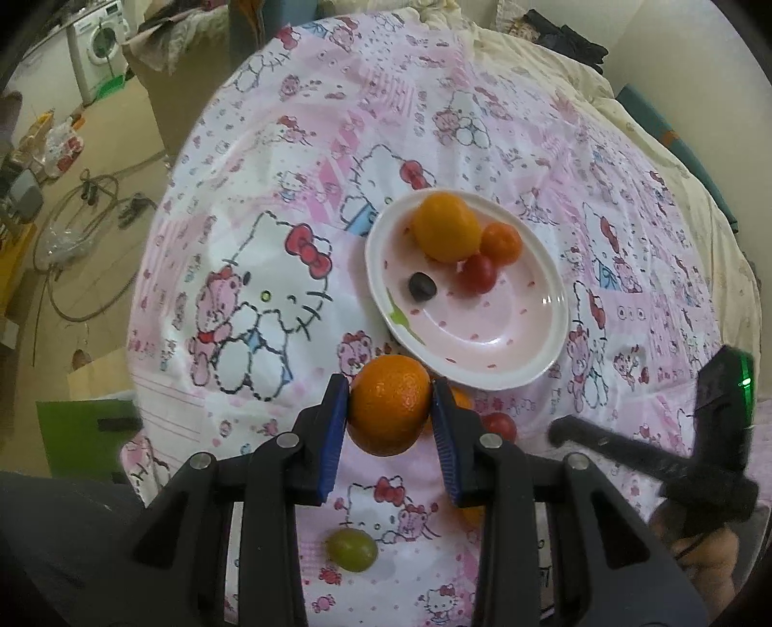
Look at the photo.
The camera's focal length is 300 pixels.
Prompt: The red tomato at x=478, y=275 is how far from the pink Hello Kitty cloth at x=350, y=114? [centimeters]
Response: I'd say 23.6 centimeters.

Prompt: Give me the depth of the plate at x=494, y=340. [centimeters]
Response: Depth: 24.9 centimeters.

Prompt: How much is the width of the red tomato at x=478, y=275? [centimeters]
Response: 3.3 centimeters

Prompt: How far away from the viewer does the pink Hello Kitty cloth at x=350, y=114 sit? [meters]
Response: 0.290 meters from the camera.

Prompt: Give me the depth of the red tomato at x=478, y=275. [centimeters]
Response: That's 24.8 centimeters.

